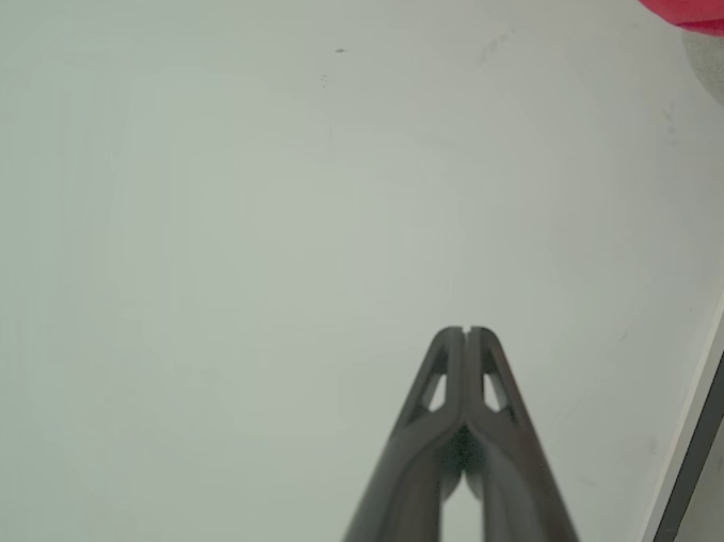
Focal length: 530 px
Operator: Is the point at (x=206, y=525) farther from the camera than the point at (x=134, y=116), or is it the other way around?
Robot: point at (x=206, y=525)
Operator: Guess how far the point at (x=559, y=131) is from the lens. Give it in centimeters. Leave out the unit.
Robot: 58.8
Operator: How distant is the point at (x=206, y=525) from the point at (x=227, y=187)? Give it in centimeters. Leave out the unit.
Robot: 57.6
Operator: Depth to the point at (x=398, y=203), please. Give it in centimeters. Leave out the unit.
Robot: 64.7
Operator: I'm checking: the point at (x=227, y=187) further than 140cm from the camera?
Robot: no
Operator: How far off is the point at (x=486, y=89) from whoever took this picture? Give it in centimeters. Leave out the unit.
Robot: 58.4
